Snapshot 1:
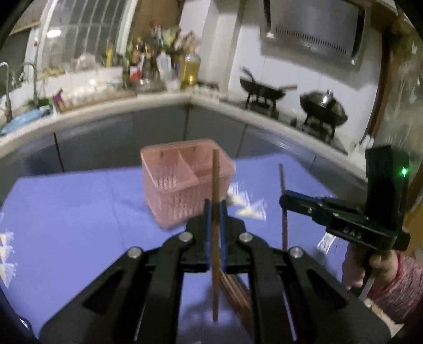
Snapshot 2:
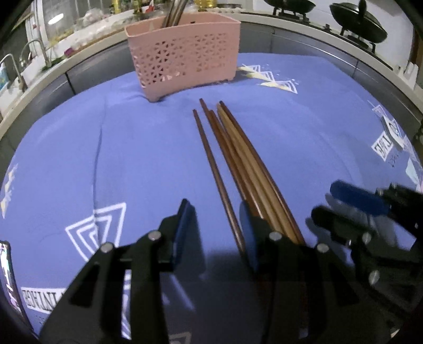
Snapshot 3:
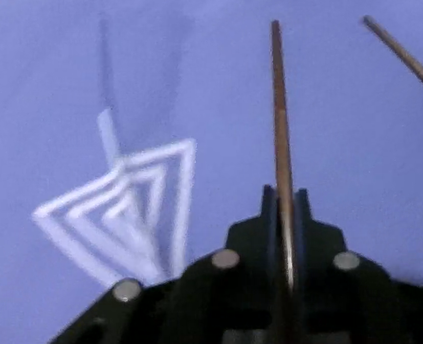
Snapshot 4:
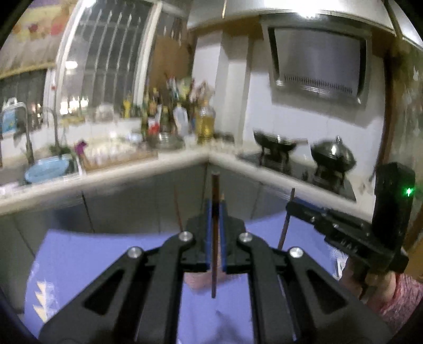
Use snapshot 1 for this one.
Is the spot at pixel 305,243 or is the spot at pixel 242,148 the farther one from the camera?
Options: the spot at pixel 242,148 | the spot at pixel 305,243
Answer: the spot at pixel 242,148
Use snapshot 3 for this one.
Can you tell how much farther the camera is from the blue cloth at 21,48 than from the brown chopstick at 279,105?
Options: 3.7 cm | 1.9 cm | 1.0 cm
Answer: 3.7 cm
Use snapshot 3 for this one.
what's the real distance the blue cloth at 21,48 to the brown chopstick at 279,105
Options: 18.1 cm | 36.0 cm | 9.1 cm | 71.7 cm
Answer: 18.1 cm
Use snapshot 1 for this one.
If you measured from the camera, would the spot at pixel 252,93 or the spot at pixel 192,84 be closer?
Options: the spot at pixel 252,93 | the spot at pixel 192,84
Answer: the spot at pixel 252,93
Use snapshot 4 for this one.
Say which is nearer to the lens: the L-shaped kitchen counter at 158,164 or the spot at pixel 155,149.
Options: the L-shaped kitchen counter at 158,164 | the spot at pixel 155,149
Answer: the L-shaped kitchen counter at 158,164
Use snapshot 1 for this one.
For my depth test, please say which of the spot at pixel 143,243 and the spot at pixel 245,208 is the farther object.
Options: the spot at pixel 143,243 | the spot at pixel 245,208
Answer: the spot at pixel 245,208
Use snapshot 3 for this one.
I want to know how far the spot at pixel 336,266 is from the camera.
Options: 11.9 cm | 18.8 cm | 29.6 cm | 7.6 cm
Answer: 7.6 cm
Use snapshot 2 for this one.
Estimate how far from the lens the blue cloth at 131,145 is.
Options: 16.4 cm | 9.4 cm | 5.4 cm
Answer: 16.4 cm
